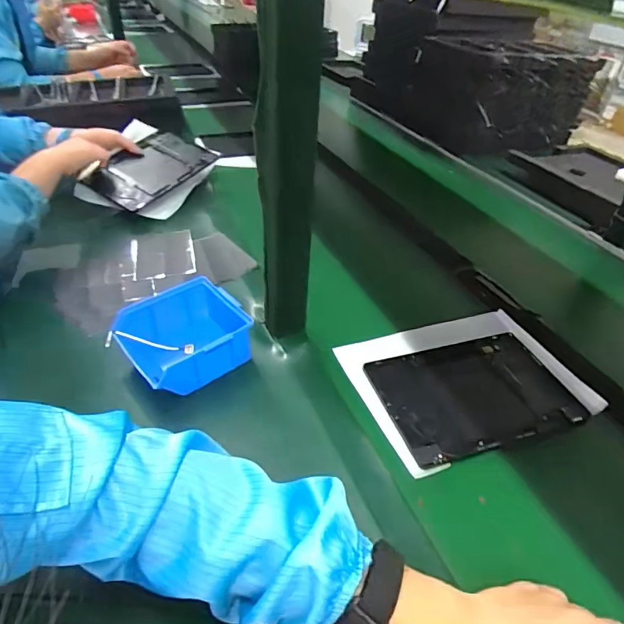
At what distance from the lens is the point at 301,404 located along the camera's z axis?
1.718 feet

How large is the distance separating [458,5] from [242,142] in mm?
636

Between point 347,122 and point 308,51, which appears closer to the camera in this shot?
point 308,51

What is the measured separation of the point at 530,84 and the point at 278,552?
1.228 metres

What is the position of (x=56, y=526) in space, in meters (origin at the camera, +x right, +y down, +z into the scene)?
(-0.149, 0.125, 0.262)

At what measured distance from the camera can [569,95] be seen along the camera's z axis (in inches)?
46.58

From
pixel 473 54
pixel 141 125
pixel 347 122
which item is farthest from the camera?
pixel 347 122

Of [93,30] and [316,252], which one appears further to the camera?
[93,30]

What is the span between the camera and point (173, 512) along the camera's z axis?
0.961ft

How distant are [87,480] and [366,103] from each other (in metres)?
1.453

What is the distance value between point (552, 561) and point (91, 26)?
2.479 meters

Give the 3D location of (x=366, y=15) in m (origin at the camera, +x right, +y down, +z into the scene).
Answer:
(0.252, -1.358, 2.053)

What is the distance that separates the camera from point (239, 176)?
0.983 metres

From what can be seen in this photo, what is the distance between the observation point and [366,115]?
1423 mm

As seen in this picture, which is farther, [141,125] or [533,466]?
[141,125]

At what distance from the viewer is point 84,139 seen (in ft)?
2.759

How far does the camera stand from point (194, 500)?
0.969 ft

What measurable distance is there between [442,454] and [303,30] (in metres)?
0.488

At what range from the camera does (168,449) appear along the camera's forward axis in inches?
12.65

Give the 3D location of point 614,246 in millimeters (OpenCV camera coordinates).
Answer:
(554, -120, 821)

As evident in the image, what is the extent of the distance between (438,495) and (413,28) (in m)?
1.256

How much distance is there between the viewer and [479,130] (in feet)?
4.189

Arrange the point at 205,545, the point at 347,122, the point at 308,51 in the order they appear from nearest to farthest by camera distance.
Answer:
1. the point at 205,545
2. the point at 308,51
3. the point at 347,122
